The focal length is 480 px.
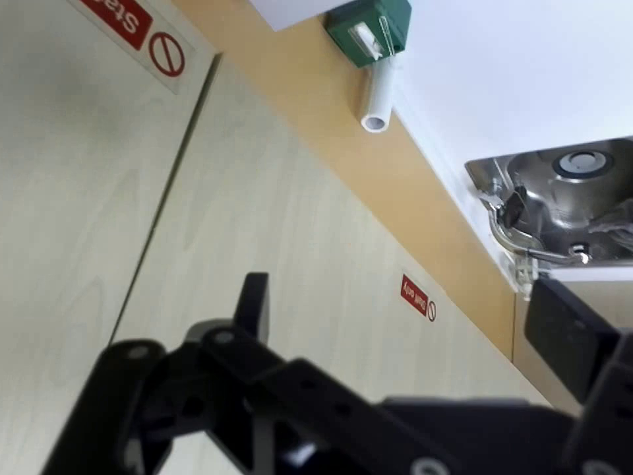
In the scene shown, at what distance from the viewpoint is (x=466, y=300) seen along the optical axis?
5.371 feet

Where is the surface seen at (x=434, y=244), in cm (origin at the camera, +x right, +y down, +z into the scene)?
(35.2, 2.1, 144.6)

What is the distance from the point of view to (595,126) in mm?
1273

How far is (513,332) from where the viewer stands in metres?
2.127

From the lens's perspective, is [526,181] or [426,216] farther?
[526,181]

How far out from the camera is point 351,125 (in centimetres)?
107.2

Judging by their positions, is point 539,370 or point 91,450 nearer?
point 91,450

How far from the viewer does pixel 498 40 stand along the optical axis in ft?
3.547

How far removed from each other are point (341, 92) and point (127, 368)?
3.319 ft

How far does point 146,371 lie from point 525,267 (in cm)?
213.4

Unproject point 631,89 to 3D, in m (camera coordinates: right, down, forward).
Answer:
(0.730, -0.343, 1.134)

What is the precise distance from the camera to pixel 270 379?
9.3cm

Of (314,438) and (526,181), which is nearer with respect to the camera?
(314,438)

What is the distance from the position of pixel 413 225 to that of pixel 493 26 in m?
0.517

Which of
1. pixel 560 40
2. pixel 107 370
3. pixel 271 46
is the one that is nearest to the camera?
pixel 107 370

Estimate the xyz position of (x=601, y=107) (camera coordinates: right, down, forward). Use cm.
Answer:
(70.2, -32.0, 120.5)

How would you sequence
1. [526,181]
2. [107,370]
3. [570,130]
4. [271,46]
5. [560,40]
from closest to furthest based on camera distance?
[107,370] < [271,46] < [560,40] < [570,130] < [526,181]

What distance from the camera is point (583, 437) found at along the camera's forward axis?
0.254 feet

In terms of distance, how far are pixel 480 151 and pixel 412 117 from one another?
0.883ft

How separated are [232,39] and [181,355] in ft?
2.459

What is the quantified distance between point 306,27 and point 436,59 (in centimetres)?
37.0

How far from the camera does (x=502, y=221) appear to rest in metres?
1.815

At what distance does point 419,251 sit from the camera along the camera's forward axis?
1338mm
